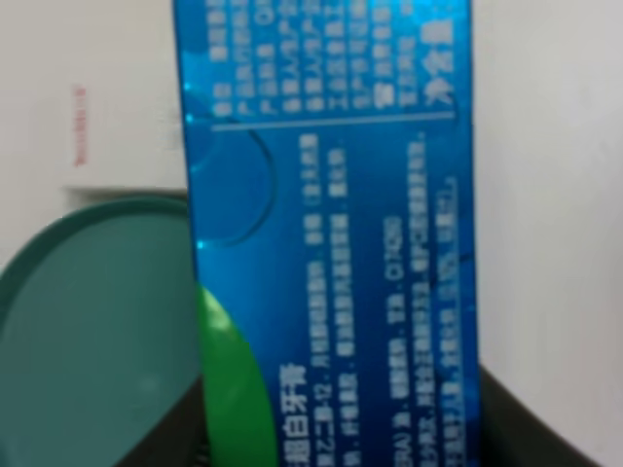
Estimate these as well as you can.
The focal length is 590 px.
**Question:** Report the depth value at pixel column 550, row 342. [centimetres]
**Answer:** about 31.2 centimetres

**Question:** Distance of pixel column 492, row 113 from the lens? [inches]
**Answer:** about 12.9 inches

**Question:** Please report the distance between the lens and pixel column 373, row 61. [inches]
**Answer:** about 3.2 inches

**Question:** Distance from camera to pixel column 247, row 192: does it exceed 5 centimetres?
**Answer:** yes

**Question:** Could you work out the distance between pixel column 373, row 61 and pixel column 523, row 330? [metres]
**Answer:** about 0.265 metres

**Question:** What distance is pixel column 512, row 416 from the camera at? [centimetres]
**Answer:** about 8.4 centimetres

